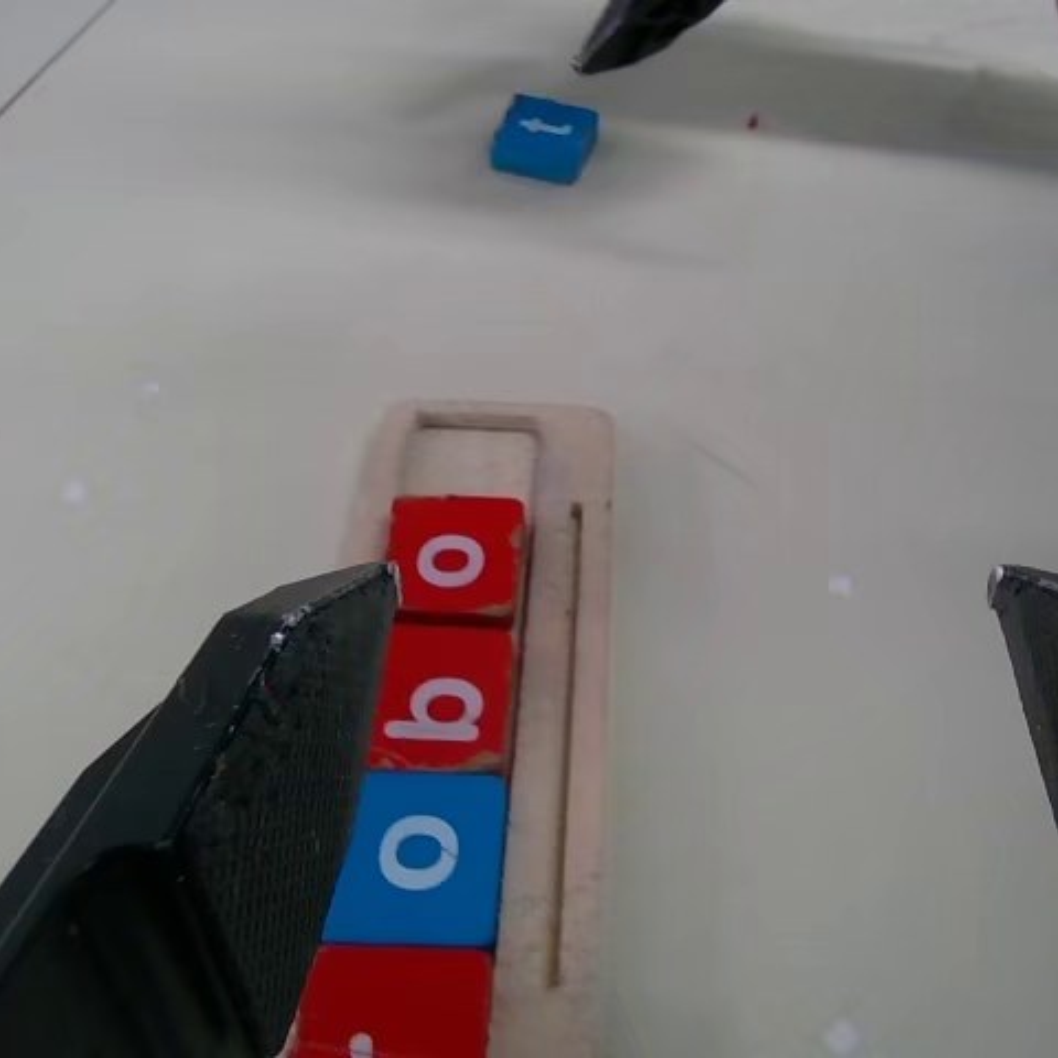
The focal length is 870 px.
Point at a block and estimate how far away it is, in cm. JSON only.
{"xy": [419, 880], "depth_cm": 15.6}
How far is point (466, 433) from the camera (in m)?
0.227
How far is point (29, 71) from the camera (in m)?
0.307
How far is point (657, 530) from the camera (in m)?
0.215
